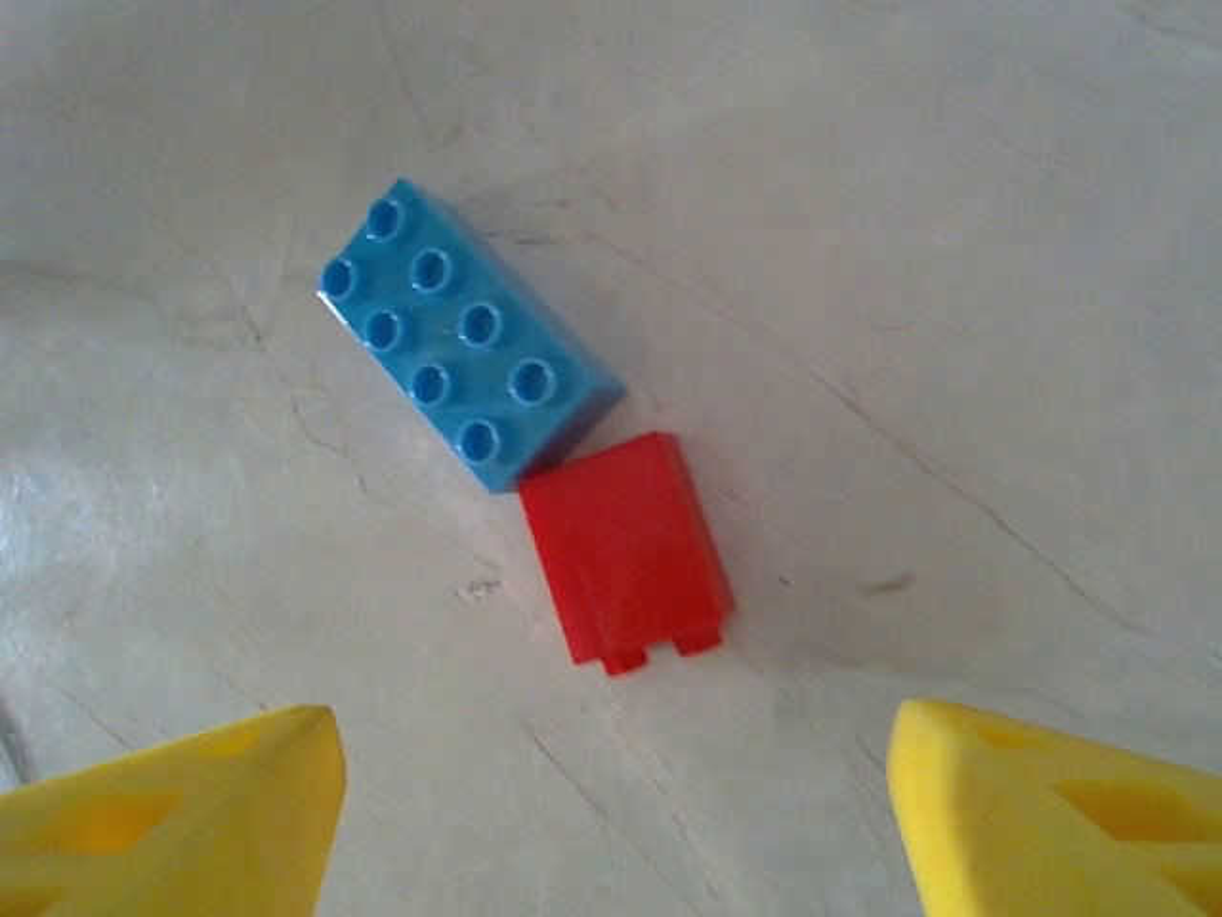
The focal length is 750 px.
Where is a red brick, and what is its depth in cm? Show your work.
Pixel: (625, 549)
Edges: (594, 453), (658, 645)
Span in the image = sqrt((658 - 594)^2 + (645 - 453)^2) = 202 px
Real span ≈ 3.8 cm
Depth = focal length * real span / span in the image = 750 * 3.8 / 202 = 14.1 cm
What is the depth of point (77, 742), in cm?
21.9
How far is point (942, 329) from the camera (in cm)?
13.8
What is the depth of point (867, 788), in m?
0.143
